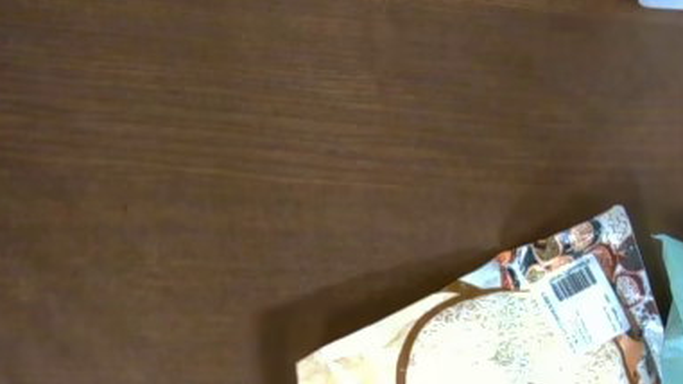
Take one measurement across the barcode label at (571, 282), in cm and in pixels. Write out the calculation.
True span ≈ 2.4 cm
Endpoints: (554, 291), (592, 272)
Span in pixels = √((592 − 554)² + (291 − 272)²) = 42 px
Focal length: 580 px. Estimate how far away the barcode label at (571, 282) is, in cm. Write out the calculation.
Distance from the camera = focal length × true span / span in pixels = 580 × 2.4 / 42 = 33.1 cm
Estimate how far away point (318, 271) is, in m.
0.325
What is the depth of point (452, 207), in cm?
33.5
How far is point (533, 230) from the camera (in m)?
0.343
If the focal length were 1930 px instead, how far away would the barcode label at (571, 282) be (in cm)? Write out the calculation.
Distance from the camera = focal length × true span / span in pixels = 1930 × 2.4 / 42 = 110.3 cm
